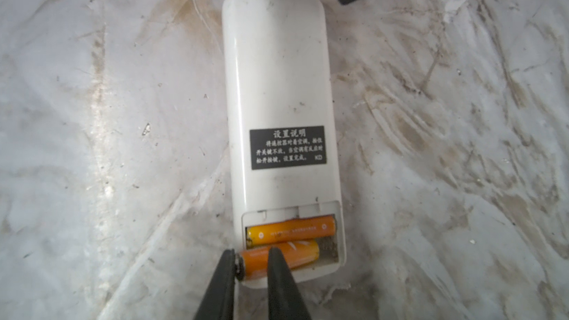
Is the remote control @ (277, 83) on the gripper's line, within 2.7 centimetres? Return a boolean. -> False
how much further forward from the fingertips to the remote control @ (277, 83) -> 49 millimetres.
